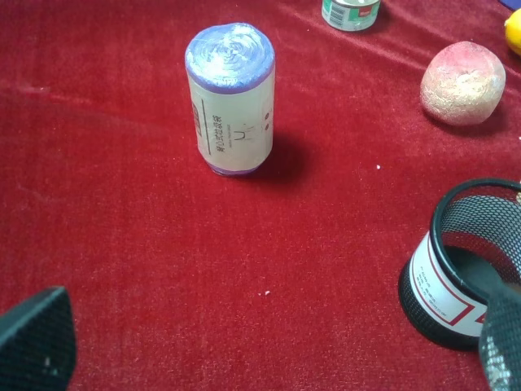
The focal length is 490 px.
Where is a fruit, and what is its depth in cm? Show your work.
Location: (462, 81)
Endpoints: (428, 66), (498, 101)
Apparent span = √((498 − 428)² + (101 − 66)²) = 78 px
Physical span ≈ 6.8 cm
Depth = focal length × physical span ÷ apparent span = 490 × 6.8 ÷ 78 = 42.7 cm
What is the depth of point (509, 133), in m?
0.471
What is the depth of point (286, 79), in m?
0.500
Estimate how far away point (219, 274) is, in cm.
38.9
